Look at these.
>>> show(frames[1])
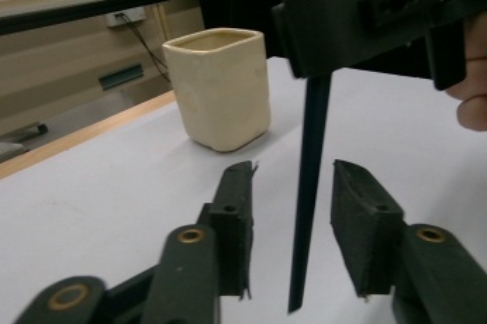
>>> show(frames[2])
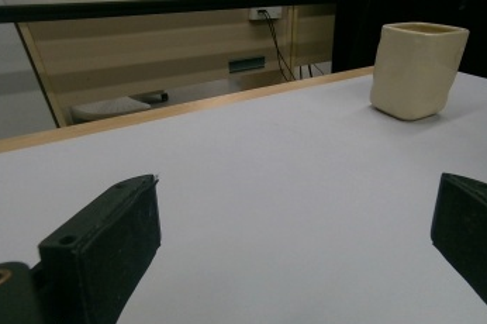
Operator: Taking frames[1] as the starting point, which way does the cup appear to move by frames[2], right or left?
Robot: right
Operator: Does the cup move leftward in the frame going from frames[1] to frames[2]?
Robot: no
